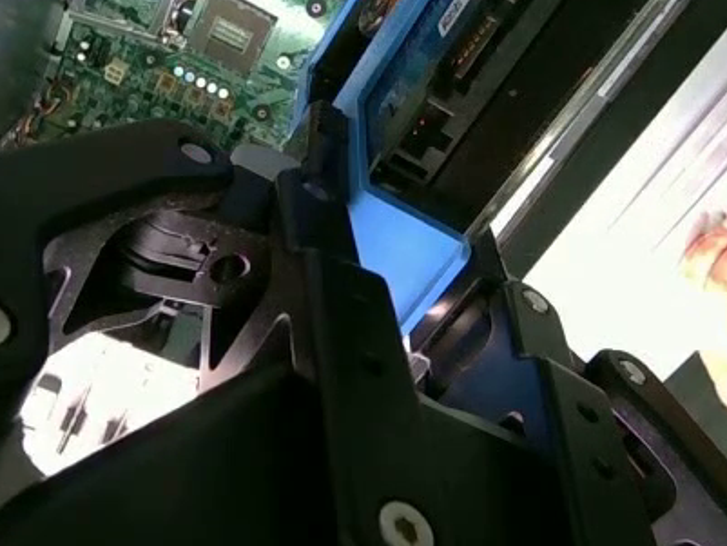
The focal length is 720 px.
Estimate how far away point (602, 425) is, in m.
0.10
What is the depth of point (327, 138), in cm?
14.5
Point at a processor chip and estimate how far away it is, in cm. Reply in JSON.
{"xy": [231, 33], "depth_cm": 42.4}
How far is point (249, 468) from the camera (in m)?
0.07
